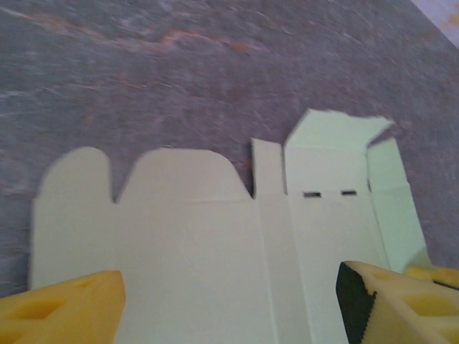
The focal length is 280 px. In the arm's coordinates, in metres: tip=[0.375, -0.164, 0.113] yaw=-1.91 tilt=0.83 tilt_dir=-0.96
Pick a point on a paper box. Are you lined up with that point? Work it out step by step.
Paper box: pixel (193, 244)
Spot straight below the gripper: (146, 254)
Error right in the picture ≈ 0.033 m
Error up in the picture ≈ 0.006 m
Picture right, in the arm's axes = (cos(yaw), sin(yaw)) = (cos(-1.91), sin(-1.91)) = (-0.333, -0.943)
Picture up, in the arm's axes = (-sin(yaw), cos(yaw)) = (0.943, -0.333)
Move = error right · picture right + error up · picture up = 0.033 · (-0.333, -0.943) + 0.006 · (0.943, -0.333) = (-0.005, -0.033) m
New position = tip + move = (0.375, -0.164) + (-0.005, -0.033) = (0.370, -0.197) m
Distance to move = √((-0.005)² + (-0.033)²) = 0.033 m
Lined up (within 0.02 m)? 0.033 ≥ 0.02, so no
